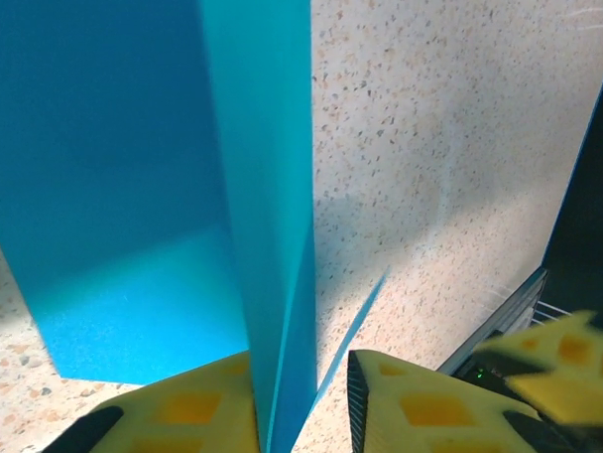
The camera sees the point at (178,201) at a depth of 0.107 m.
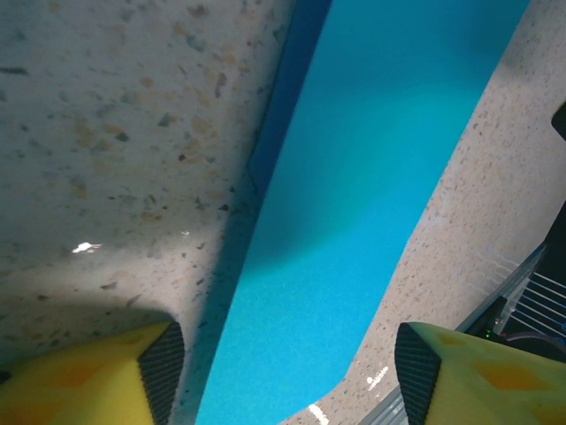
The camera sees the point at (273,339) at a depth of 0.115 m.
